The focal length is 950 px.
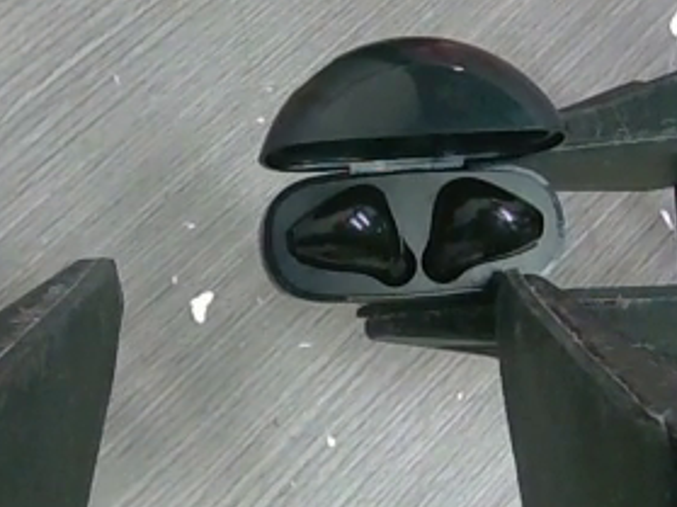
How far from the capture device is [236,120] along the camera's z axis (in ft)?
1.076

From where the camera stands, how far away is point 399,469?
33.1cm

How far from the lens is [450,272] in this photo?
14.9 centimetres

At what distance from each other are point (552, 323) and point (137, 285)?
0.704ft

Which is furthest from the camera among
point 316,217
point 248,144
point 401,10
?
point 401,10

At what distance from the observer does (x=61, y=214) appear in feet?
1.011

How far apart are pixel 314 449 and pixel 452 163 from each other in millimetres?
193

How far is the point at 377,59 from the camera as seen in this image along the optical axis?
0.137 m

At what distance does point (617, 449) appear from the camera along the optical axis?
0.095 metres

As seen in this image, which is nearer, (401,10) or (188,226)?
(188,226)

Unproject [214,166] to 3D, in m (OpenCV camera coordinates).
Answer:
(-0.042, -0.030, 0.324)

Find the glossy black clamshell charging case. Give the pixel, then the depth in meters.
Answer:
[404,112], 0.135 meters

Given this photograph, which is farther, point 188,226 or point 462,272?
point 188,226

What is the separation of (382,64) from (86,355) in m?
0.058

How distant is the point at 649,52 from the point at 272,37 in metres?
0.155

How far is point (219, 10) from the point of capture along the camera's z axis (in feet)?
1.084

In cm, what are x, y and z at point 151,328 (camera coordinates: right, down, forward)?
(-6.1, 2.4, 31.3)

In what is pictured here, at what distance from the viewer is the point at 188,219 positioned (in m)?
0.320
